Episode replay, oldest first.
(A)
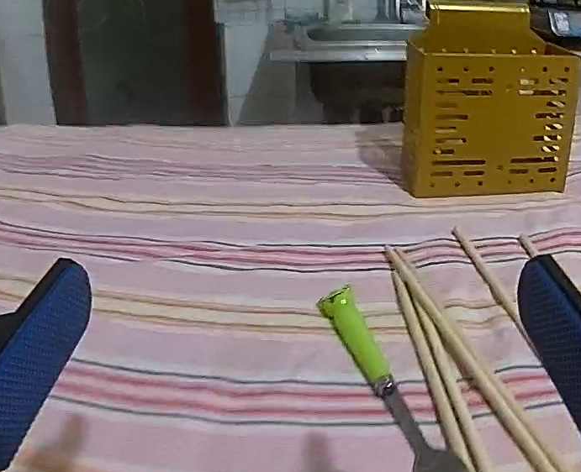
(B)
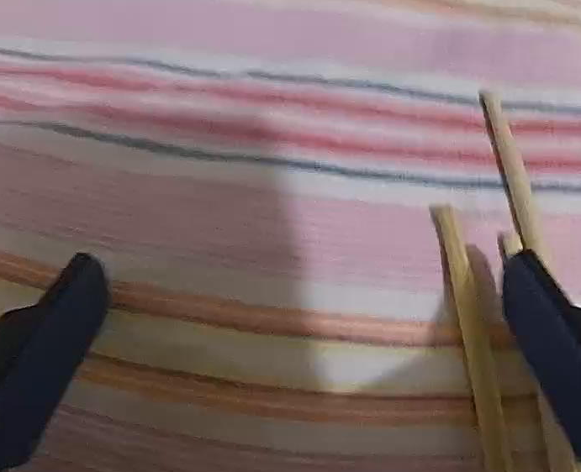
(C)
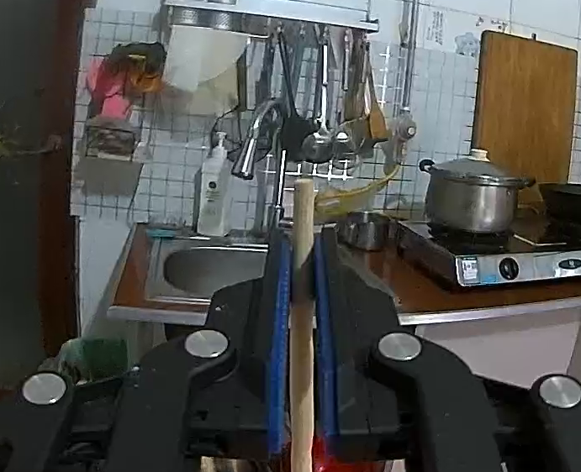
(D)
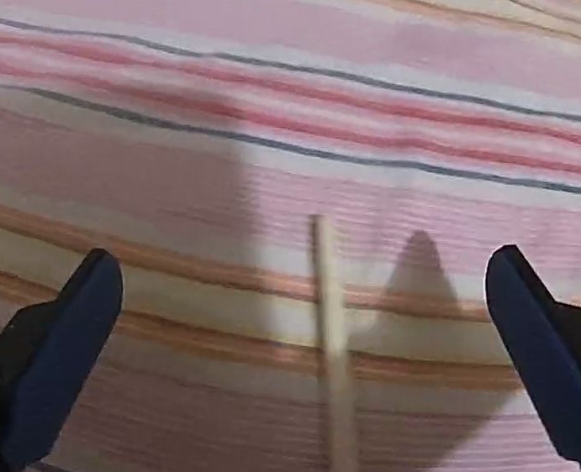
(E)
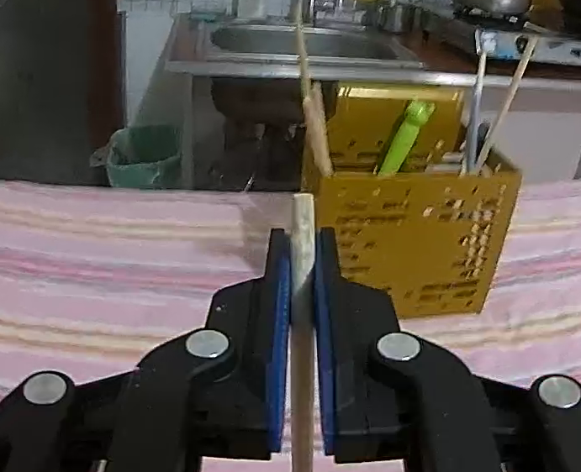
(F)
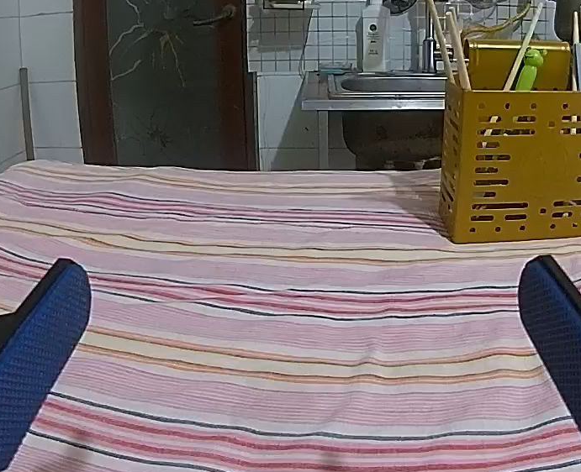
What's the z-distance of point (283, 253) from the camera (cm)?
41.0 cm
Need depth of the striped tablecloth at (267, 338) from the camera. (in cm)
30.7 cm
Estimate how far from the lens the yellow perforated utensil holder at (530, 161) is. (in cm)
39.1 cm
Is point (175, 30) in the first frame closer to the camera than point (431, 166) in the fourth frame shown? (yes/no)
no
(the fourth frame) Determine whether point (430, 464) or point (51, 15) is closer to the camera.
point (430, 464)
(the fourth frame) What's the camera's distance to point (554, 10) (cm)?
19.7 cm
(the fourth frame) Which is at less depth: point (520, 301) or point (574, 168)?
point (520, 301)
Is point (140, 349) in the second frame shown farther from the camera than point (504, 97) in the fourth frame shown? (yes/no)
no
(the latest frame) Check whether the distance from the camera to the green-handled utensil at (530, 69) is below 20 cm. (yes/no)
no
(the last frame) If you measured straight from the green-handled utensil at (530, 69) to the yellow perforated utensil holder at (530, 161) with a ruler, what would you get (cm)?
9.3 cm
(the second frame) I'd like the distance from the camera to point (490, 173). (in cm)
14.0 cm
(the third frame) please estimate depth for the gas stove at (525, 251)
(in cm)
121.2 cm
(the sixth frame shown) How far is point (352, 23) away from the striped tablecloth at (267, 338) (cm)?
147.2 cm
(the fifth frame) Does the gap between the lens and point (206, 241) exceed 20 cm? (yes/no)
yes
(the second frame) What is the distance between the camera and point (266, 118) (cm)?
14.6 cm
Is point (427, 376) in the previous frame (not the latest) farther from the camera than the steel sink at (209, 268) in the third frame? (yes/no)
no
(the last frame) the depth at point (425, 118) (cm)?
116.7 cm
